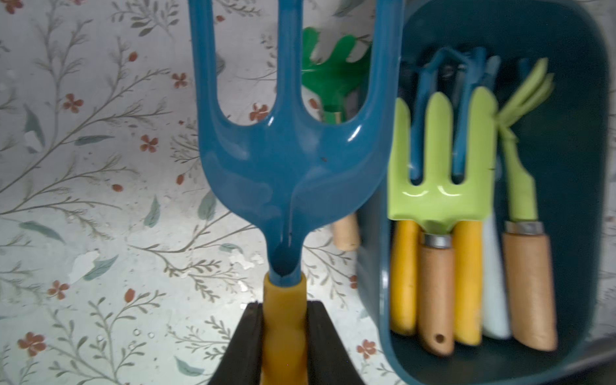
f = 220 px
[request] Would you say pixel (x=258, y=34) lies more than 400 millimetres from where the camera is?
[reply] no
[request] Depth of pixel (x=486, y=185) from the viewer?
[reply] 174 millimetres
[request] Can you tell how far pixel (x=493, y=327) is from the camera?
[reply] 185 millimetres
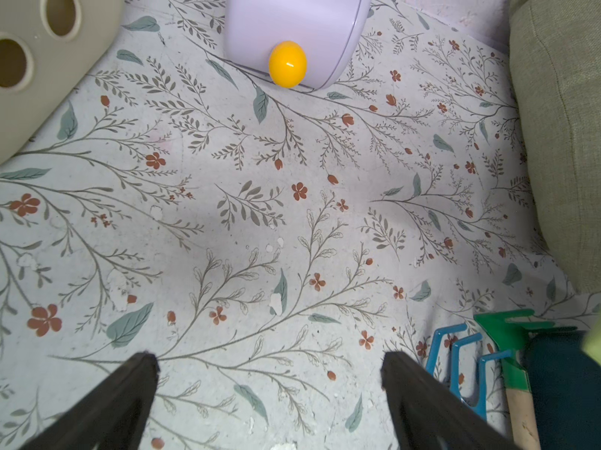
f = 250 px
[request] Would you say pixel (x=107, y=194) lies more than 400 millimetres from where the camera is?
[reply] no
[request] Depth of pixel (x=295, y=159) from the viewer?
[reply] 240 millimetres
[request] Can you tell how far pixel (x=466, y=309) is from the camera?
[reply] 262 millimetres
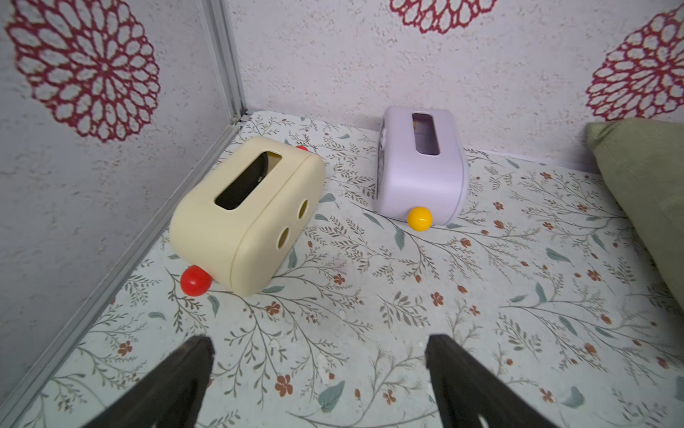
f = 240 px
[request] Would you say pixel (x=109, y=70) lies more than 160 millimetres from where the camera is?
[reply] yes
[request] Depth of pixel (x=274, y=334) from the viewer?
[reply] 268 millimetres
[request] Can you tell how far pixel (x=416, y=132) is from the camera?
[reply] 336 millimetres
